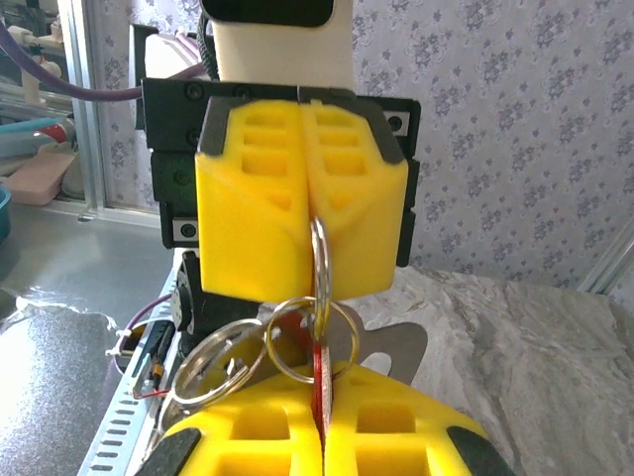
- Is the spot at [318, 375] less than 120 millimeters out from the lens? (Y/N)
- Y
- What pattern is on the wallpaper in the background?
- A floral pattern
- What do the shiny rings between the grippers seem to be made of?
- They seem to be made of metal.
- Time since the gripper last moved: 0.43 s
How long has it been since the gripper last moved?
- 0.43 s
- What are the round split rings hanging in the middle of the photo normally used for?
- Holding keys together
